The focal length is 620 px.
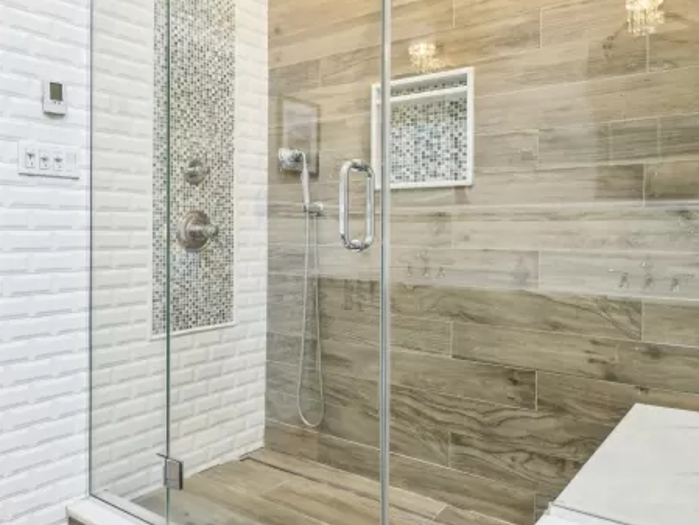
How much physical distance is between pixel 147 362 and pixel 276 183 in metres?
0.82

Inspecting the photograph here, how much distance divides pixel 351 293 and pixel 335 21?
1.06m

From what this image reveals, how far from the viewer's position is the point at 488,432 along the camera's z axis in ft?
7.86

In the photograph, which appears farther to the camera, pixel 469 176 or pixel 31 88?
pixel 469 176

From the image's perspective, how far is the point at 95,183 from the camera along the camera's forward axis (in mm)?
2147

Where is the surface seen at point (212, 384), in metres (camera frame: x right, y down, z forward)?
(-0.53, 0.46, 2.35)

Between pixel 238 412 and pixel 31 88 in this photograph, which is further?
pixel 238 412

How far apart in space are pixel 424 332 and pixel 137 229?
1186 millimetres

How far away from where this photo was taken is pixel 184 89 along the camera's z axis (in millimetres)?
2210

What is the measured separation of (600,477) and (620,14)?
58.4 inches

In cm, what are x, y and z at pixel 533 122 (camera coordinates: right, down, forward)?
(65, -50, 229)

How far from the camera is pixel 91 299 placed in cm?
217

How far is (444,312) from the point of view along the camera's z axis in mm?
2493

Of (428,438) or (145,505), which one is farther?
(428,438)

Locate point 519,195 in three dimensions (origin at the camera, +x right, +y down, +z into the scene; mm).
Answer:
(607, -246, 2331)

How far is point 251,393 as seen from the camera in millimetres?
2446

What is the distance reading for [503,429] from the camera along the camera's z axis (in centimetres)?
237

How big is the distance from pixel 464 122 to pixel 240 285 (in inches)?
42.1

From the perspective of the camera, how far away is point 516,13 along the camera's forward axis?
229 centimetres

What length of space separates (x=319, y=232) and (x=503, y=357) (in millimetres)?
819

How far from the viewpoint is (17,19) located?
1889 millimetres
